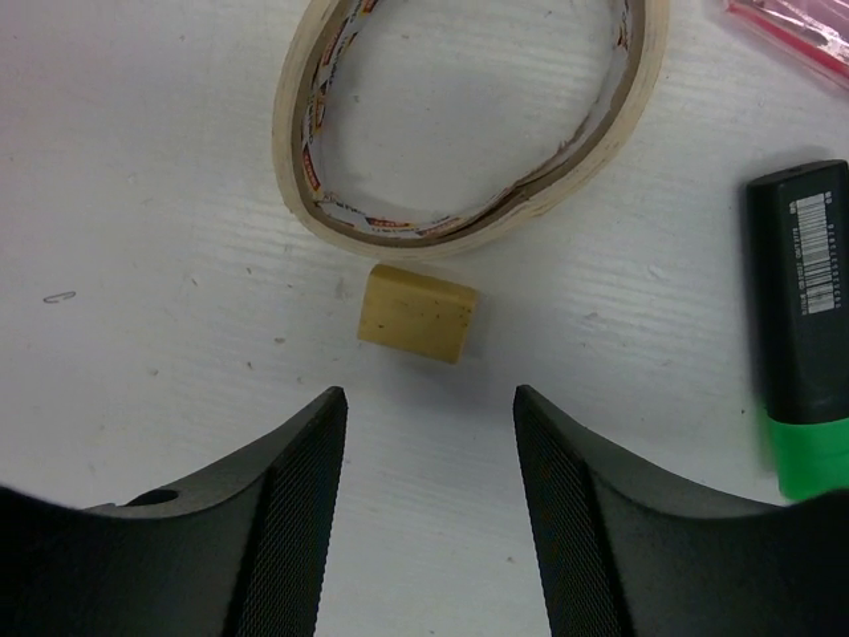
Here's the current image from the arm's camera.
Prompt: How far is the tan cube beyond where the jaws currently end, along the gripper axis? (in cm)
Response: 2.0 cm

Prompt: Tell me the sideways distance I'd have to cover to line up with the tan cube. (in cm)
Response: left: 0.5 cm

